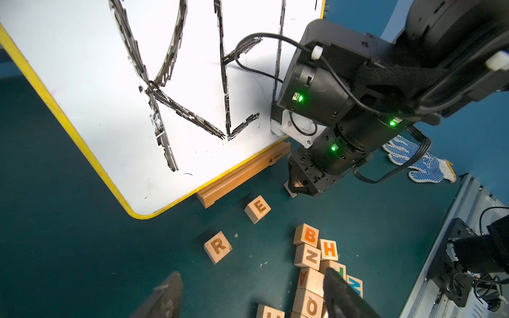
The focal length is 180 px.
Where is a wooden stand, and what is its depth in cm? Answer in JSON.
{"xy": [216, 190], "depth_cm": 26.1}
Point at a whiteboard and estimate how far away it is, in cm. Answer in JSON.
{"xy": [64, 34], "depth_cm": 12.0}
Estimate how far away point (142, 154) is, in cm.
18.6
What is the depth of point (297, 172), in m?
0.258
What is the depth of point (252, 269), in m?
0.273
